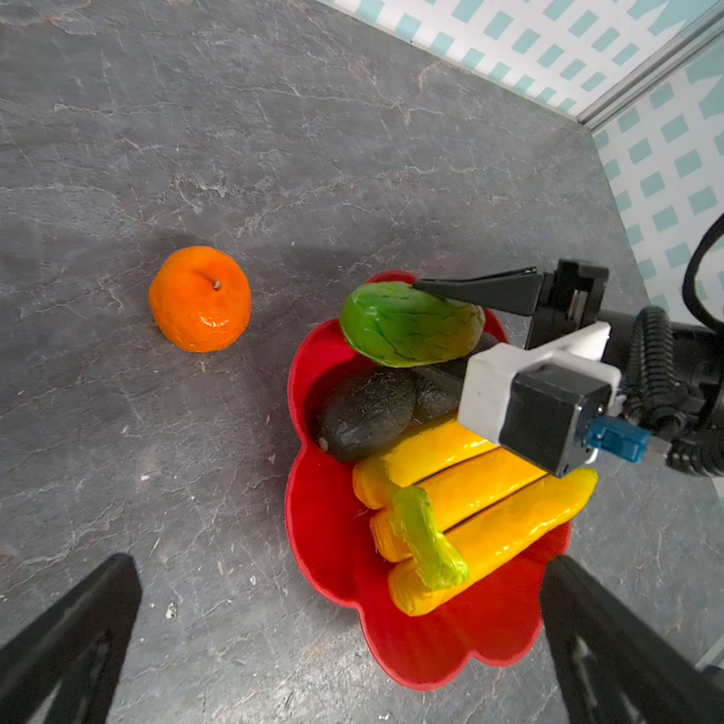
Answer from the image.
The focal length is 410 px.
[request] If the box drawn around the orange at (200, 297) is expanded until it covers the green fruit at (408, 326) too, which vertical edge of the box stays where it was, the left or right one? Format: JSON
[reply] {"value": "left"}
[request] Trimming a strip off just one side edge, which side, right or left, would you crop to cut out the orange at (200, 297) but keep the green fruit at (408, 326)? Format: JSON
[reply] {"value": "left"}
